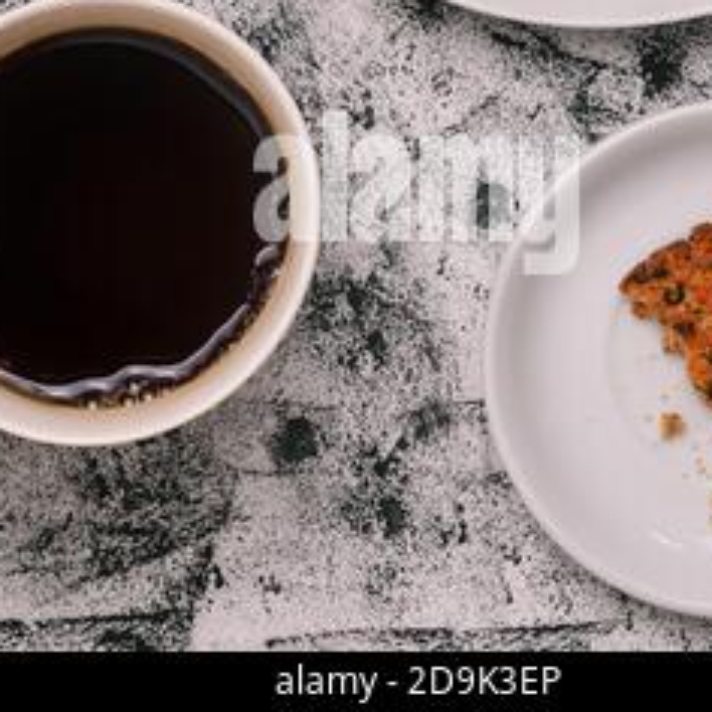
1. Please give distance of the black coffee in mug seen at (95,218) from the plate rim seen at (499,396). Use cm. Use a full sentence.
The real-world distance between the black coffee in mug seen at (95,218) and the plate rim seen at (499,396) is approximately 10.2 centimetres.
